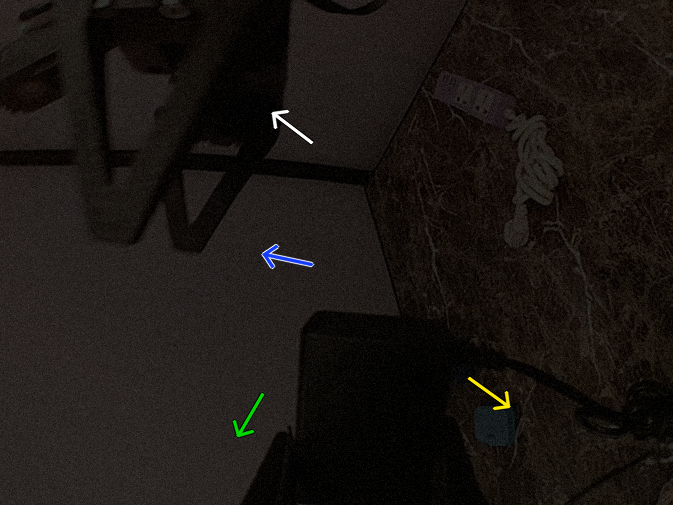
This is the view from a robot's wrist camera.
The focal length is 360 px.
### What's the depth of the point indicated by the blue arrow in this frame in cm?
71.5 cm.

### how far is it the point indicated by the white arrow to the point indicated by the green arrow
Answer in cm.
50.1 cm.

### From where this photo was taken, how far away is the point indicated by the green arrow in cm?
50.7 cm.

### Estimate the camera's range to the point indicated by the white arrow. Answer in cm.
17.3 cm.

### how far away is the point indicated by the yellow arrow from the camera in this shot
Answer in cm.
40.2 cm.

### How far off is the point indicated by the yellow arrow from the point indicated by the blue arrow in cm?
51.8 cm.

